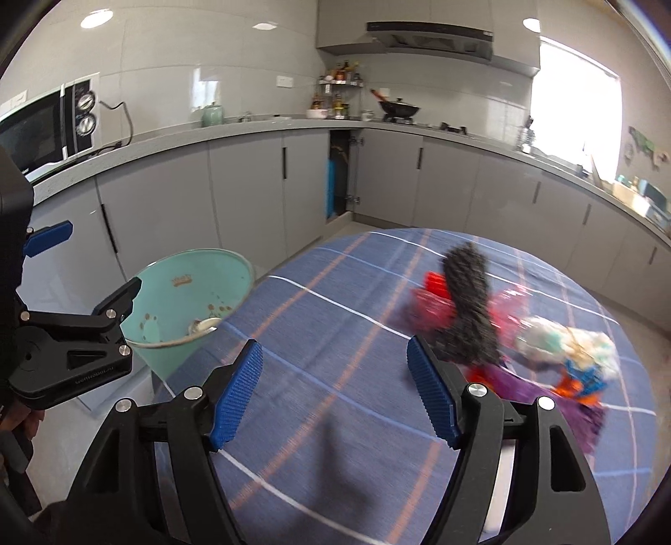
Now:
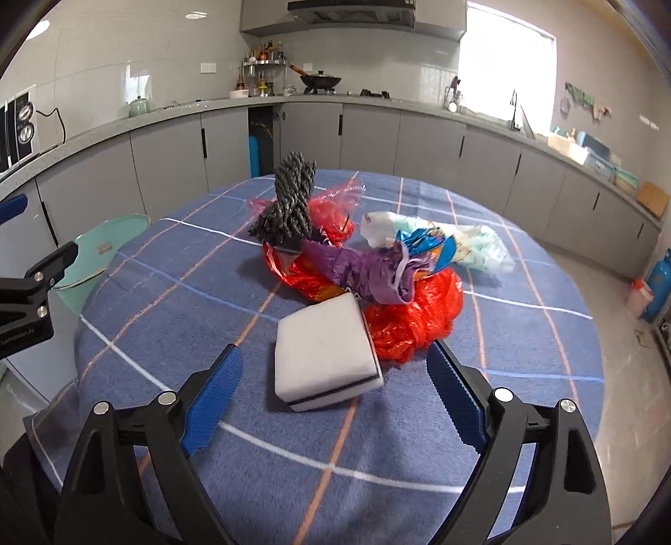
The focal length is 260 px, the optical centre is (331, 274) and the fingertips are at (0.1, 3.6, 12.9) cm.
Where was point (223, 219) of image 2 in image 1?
[360, 295]
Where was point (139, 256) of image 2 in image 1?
[263, 339]
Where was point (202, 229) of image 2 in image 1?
[340, 307]
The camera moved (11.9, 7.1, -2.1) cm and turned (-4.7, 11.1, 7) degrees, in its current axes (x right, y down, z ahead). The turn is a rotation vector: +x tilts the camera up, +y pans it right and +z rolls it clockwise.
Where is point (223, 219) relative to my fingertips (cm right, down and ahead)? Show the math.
Same point in image 1: (360, 295)
Lens distortion: too large to triangulate
Depth by eye: about 31.4 cm
Right of the camera: about -14.2 cm
Down from the camera: about -7.2 cm
From the fingertips = (right, down, depth) - fingertips = (-14.2, -7.2, 31.4) - (0.1, 3.6, 12.9) = (-14.3, -10.8, 18.5) cm
Would the fingertips close on that exact spot? no
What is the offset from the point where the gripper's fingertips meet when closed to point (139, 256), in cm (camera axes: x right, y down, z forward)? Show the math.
Same point in image 1: (263, 339)
Lens distortion: too large to triangulate
Depth by eye: about 23.4 cm
Right of the camera: about -21.8 cm
Down from the camera: about -2.0 cm
From the fingertips = (right, down, depth) - fingertips = (-21.8, -2.0, 23.4) - (0.1, 3.6, 12.9) = (-21.9, -5.6, 10.5) cm
Would the fingertips close on that exact spot? no
